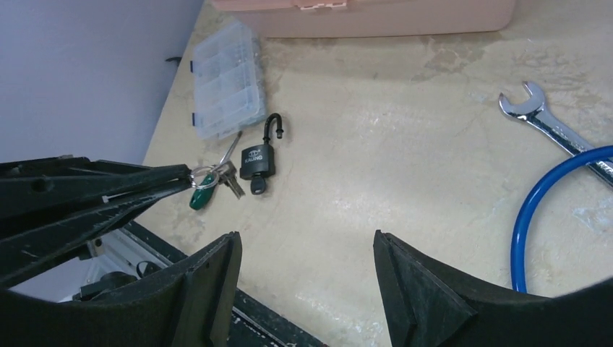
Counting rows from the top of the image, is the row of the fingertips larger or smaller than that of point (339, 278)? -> smaller
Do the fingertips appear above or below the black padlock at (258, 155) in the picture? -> below
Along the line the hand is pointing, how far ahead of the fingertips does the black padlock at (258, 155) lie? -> 28.6 cm
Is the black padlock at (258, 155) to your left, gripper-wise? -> yep
